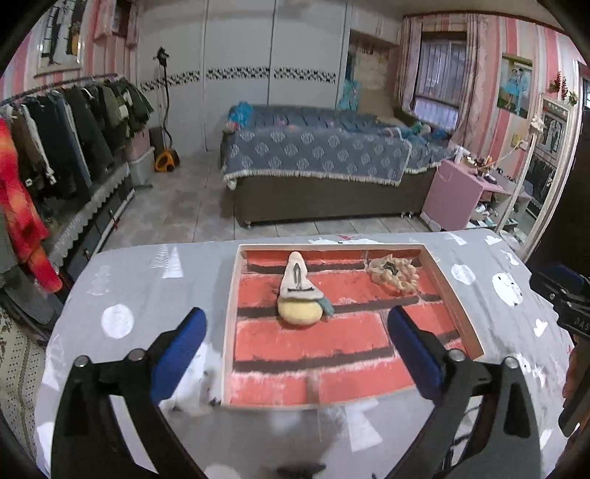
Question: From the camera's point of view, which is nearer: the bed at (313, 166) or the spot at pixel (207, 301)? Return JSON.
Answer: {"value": "spot at pixel (207, 301)"}

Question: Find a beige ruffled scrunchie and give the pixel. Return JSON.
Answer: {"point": [394, 275]}

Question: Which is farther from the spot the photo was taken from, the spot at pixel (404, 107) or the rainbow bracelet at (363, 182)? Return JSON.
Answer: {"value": null}

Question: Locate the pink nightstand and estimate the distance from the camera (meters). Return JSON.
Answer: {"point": [457, 195], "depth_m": 1.46}

